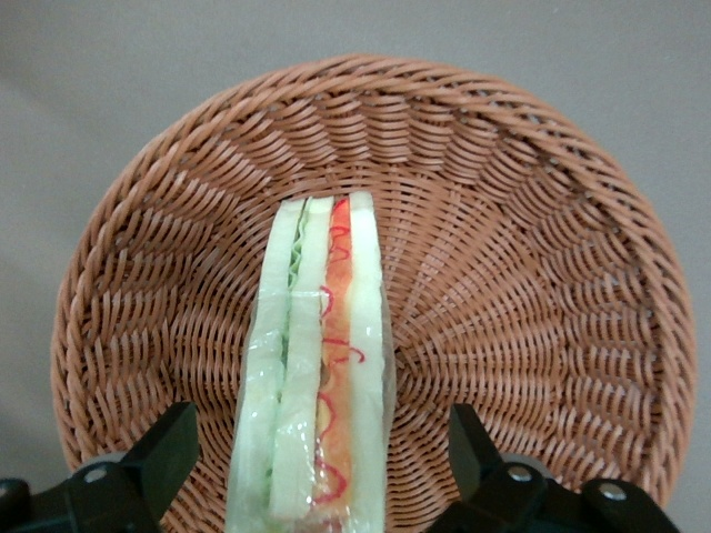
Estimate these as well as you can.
Quick one: depth of the point at <219, 119>? (Unit: millimetres) Number only.
181

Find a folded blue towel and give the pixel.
not in view

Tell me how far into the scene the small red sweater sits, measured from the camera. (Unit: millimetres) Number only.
can't see any small red sweater

The point at <500, 311> — depth? (Unit: millimetres) Number only.
230

